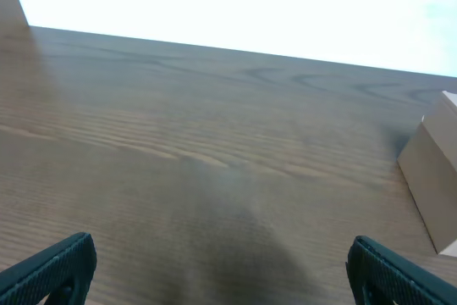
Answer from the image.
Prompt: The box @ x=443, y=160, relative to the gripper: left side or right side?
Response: Confirmed: right.

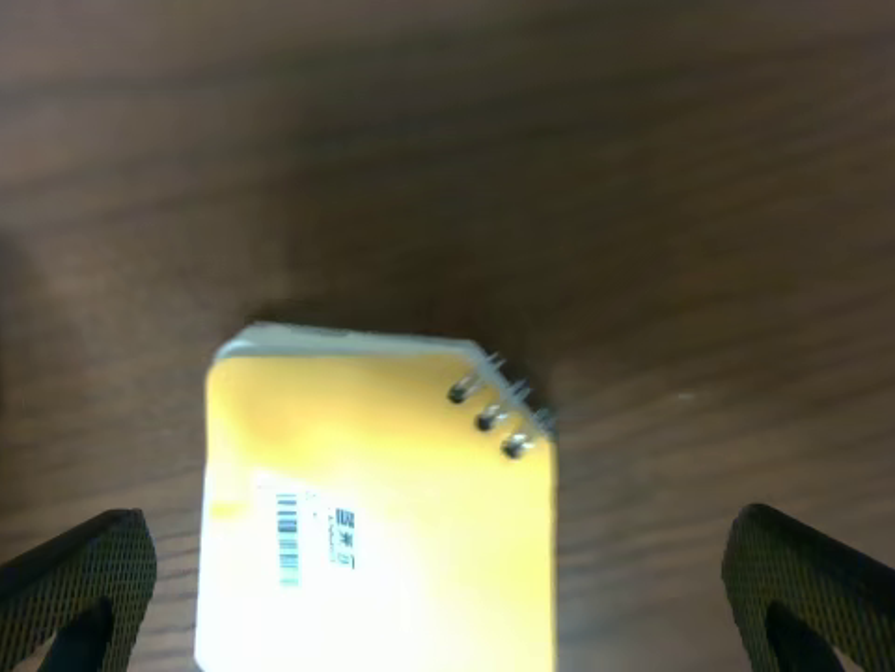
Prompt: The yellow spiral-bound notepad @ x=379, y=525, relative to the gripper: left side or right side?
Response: Confirmed: left.

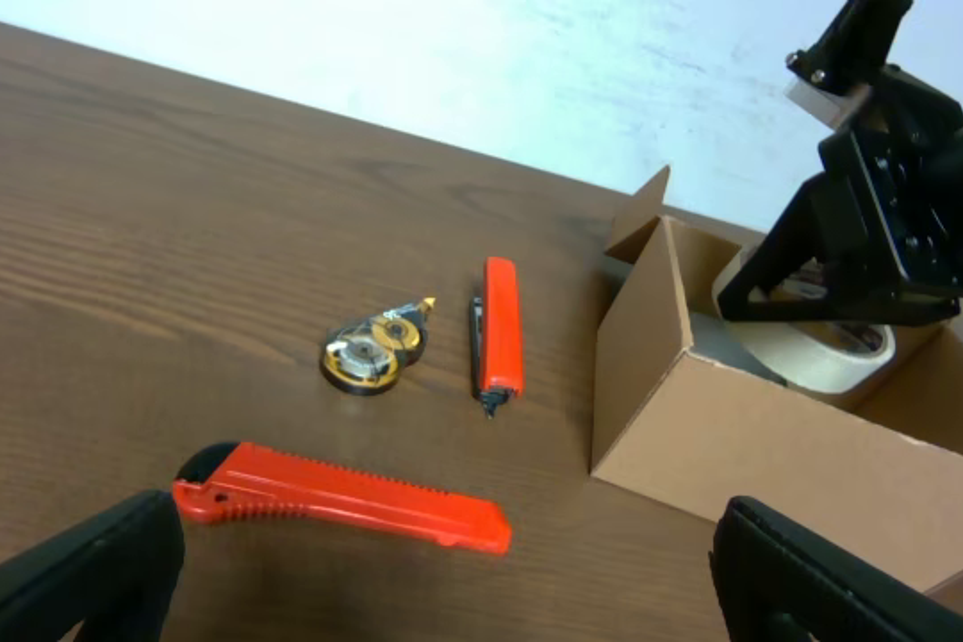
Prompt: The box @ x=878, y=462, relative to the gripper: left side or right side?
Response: Confirmed: right.

